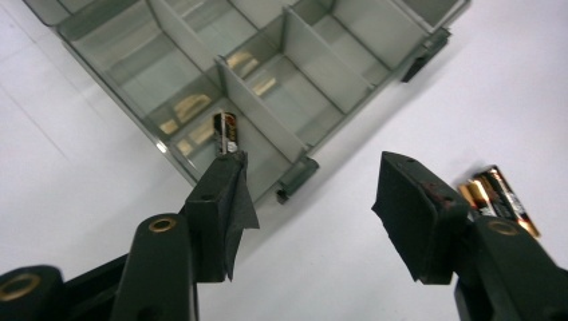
The camera is separated from the point at (20, 111) by 16.9 centimetres.
The point at (350, 302) sits 16.7 centimetres from the camera.
The point at (133, 153) and the point at (97, 22) are 7.2 centimetres apart.
The depth of the point at (153, 28) is 18.8 centimetres.
The depth of the point at (133, 153) is 17.1 centimetres.
The distance between the lens and the point at (97, 22) is 15.2 centimetres.
The point at (10, 111) sits 16.8 centimetres from the camera.
